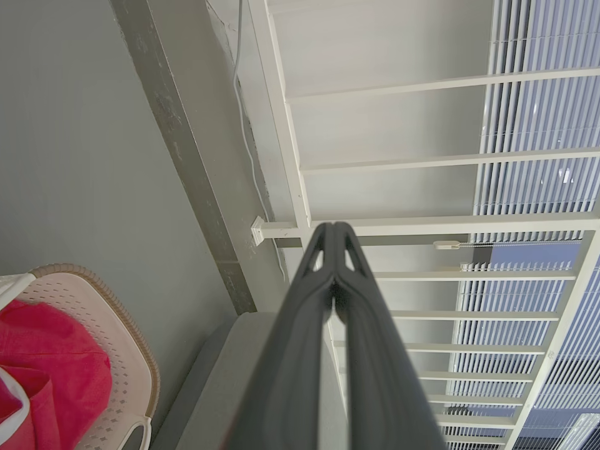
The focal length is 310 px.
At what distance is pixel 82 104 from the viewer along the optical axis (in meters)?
0.517

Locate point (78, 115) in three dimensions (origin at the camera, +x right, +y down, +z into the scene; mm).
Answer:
(-363, -180, 511)

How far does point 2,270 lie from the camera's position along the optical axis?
0.407 meters

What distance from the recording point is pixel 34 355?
0.368 meters

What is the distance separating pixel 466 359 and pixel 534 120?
3.074 feet

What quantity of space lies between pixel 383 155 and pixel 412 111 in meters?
0.167

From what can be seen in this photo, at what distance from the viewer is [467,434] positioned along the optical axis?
142.0 centimetres

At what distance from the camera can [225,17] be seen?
800mm

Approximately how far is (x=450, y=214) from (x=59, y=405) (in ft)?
3.746

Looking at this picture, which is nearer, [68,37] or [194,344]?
[68,37]

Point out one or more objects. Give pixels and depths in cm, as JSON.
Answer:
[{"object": "basket", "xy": [129, 349], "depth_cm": 45.3}]

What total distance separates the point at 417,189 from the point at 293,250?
524 millimetres

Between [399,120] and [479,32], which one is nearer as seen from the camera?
[479,32]

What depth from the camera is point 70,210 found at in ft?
1.641

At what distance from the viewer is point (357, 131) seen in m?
0.991

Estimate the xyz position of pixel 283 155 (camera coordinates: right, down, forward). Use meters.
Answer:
(-0.042, -0.183, 0.807)

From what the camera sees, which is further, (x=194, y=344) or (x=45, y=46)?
(x=194, y=344)

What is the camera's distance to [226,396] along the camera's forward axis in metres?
0.614
